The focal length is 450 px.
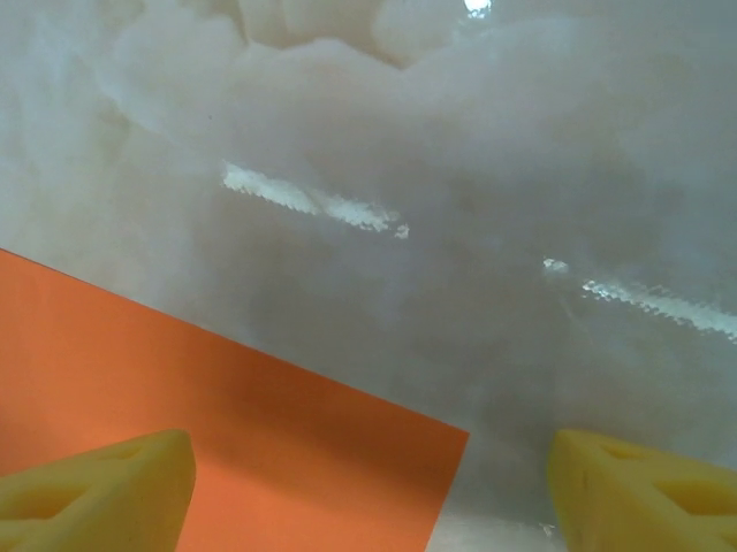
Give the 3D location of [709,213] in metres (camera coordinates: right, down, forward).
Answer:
(0.063, -0.013, 0.083)

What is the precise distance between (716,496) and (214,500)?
0.339ft

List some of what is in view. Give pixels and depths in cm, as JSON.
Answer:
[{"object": "paper", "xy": [232, 437], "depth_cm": 10.8}]

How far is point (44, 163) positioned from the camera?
4.33 inches

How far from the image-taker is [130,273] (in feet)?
0.356

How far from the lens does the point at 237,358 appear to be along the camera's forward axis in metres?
0.106

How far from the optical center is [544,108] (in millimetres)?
86

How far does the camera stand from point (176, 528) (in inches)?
3.43

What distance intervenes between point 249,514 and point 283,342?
0.045 m

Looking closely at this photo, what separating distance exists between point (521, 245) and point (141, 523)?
0.084 meters

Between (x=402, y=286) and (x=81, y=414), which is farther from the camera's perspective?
(x=81, y=414)

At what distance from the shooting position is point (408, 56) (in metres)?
0.090

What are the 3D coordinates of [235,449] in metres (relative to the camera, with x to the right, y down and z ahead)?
(-0.032, 0.041, 0.109)

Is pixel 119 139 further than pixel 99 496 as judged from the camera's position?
Yes

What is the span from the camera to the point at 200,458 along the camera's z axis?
11.1 centimetres

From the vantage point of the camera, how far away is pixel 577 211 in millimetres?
87

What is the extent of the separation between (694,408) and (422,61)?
87 millimetres
